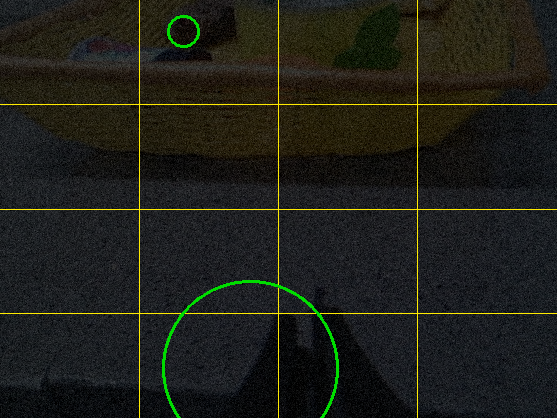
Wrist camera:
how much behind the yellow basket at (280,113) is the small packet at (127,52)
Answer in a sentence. The additional distance from the camera to the small packet at (127,52), beyond the yellow basket at (280,113), is 0.043 m.
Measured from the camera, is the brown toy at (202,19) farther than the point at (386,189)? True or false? True.
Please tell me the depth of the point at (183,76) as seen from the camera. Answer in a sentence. The point at (183,76) sits 0.253 m from the camera.
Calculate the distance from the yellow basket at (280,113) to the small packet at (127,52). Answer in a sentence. The segment joining the yellow basket at (280,113) and the small packet at (127,52) has a length of 0.103 m.
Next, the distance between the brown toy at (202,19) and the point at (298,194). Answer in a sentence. As the crow flies, the brown toy at (202,19) to the point at (298,194) is 0.234 m.
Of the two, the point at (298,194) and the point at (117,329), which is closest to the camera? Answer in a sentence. Between the point at (298,194) and the point at (117,329), the one more in the foreground is the point at (117,329).
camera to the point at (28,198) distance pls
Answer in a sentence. The distance from the camera to the point at (28,198) comes out to 0.297 m.
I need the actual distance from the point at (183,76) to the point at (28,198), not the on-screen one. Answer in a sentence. Measured point to point, the point at (183,76) and the point at (28,198) are 0.112 m apart.
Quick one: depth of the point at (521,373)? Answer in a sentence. From the viewpoint of this photo, the point at (521,373) is 0.180 m away.
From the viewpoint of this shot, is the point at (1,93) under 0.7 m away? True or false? True.
